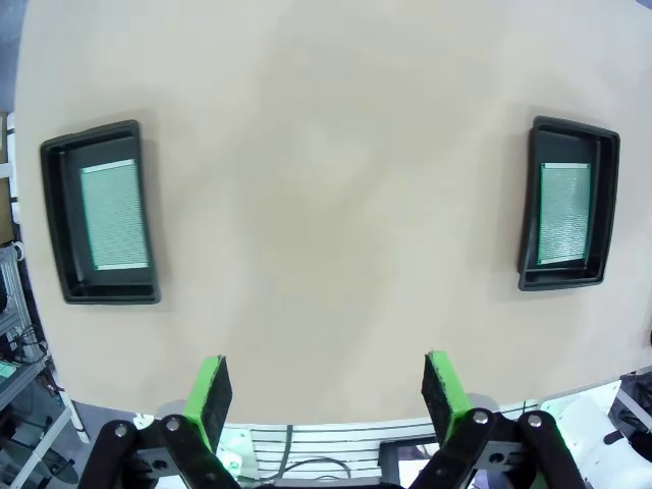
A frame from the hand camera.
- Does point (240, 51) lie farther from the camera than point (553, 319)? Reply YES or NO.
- NO
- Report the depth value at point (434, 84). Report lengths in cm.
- 33.5 cm
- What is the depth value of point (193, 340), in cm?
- 40.4 cm
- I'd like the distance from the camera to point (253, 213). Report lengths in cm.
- 36.6 cm
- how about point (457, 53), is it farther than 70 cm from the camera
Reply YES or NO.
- NO
